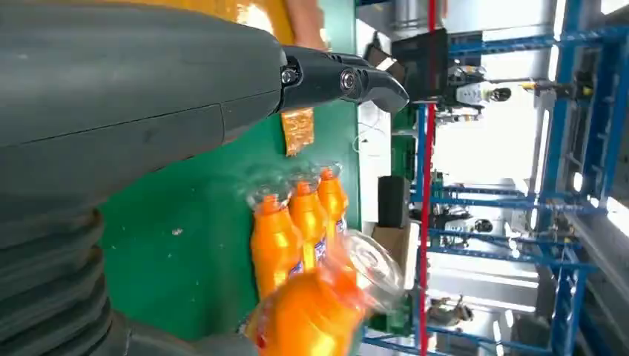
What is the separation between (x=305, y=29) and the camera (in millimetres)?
497

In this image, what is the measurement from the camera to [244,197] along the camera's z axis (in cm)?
46.2

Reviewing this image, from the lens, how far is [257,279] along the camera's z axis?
0.472 m
